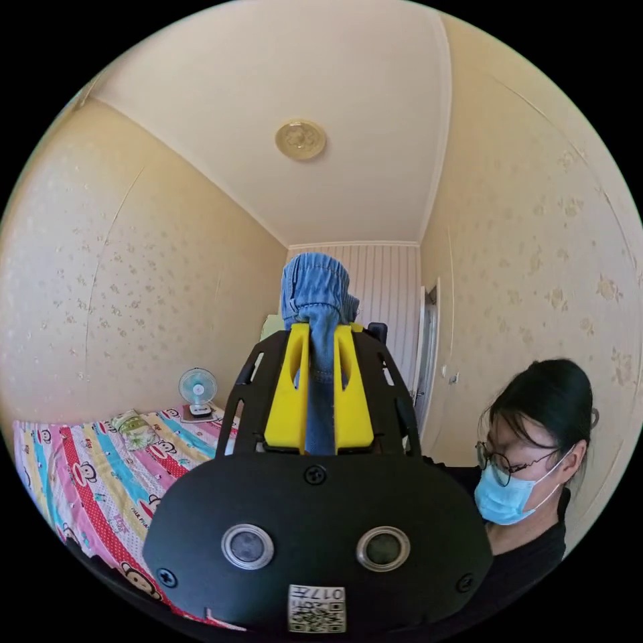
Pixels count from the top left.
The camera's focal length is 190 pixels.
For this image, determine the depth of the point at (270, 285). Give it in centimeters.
267 centimeters.
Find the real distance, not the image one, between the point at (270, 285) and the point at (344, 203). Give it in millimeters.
1524 millimeters.
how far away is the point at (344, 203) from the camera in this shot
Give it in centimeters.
180 centimeters.
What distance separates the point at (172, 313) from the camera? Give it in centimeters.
136 centimeters.
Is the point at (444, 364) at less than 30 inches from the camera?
No.
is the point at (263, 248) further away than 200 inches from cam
No.
